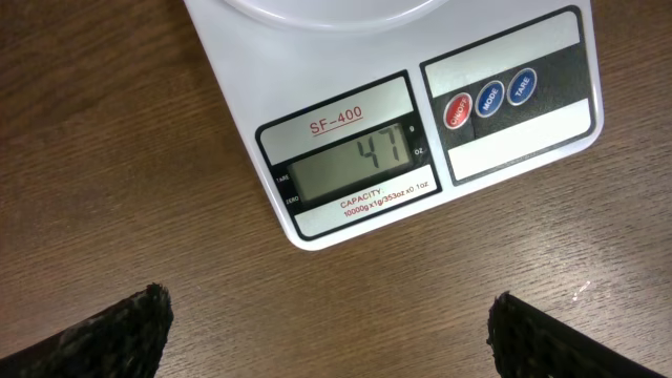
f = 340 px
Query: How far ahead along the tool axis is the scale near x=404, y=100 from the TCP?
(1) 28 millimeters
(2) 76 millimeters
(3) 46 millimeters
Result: 2
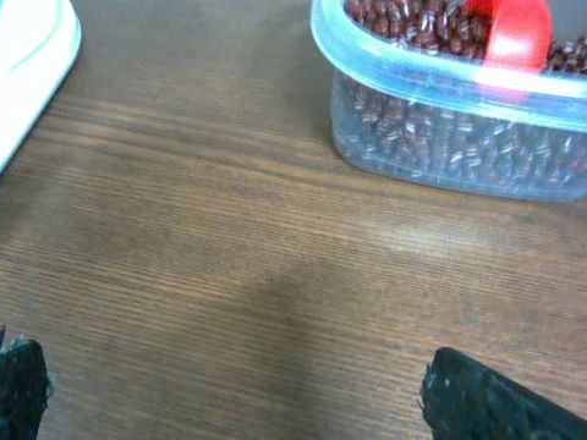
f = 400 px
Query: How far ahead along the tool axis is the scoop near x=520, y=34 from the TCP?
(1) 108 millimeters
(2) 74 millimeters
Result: 1
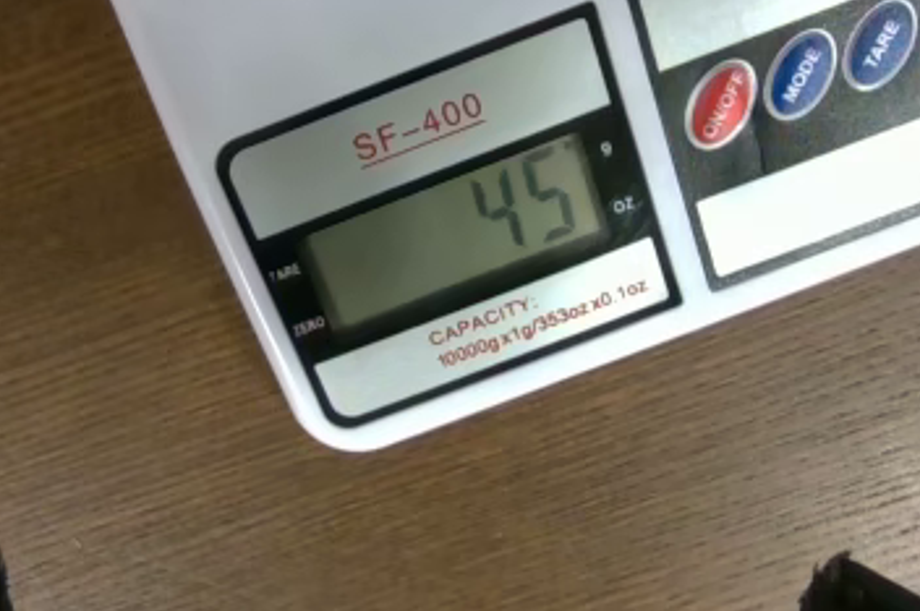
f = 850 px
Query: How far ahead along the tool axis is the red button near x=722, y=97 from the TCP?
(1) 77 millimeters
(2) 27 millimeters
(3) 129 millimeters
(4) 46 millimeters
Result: 1
